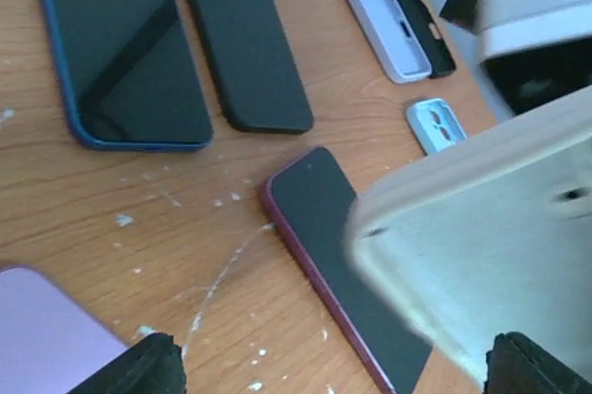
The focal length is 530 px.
(1) Side offset from my fingertips to the lavender case located at x=18, y=343? Give it in inches.
Solution: 3.9 inches to the left
(2) how much further forward from fingertips to the lavender case located at x=18, y=343
Give it in inches.
Solution: approximately 2.1 inches
